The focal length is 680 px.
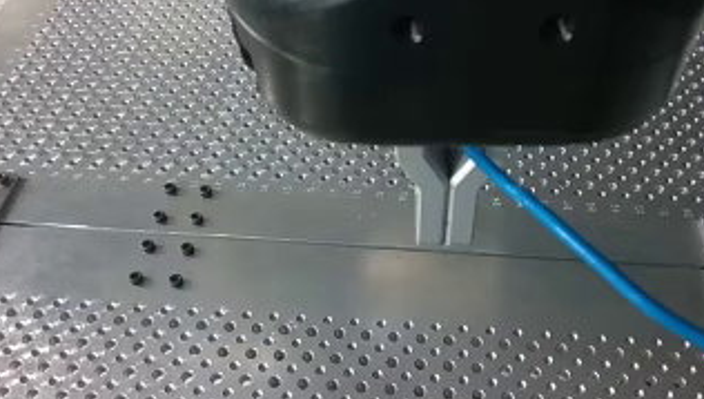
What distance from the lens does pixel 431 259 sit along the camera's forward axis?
532 mm

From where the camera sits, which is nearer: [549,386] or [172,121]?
[549,386]

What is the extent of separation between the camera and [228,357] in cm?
48.3

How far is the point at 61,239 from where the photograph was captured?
0.56 meters

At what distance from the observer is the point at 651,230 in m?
0.54

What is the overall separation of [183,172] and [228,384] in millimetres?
207

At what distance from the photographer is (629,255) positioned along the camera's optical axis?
1.734 feet

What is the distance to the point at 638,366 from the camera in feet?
1.54

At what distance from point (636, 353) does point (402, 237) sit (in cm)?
19.5

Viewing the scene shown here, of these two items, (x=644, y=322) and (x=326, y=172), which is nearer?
(x=644, y=322)

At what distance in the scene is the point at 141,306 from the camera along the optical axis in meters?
0.52

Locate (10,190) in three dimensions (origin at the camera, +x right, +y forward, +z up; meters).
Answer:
(-0.284, 0.586, 0.008)

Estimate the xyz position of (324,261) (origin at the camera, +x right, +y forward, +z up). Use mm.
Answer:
(-22, 533, -49)

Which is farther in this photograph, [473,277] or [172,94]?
[172,94]

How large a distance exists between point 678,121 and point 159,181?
0.48 metres

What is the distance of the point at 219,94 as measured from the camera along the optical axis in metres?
0.66

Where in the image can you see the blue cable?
[627,279]

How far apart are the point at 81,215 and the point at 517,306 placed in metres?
0.36
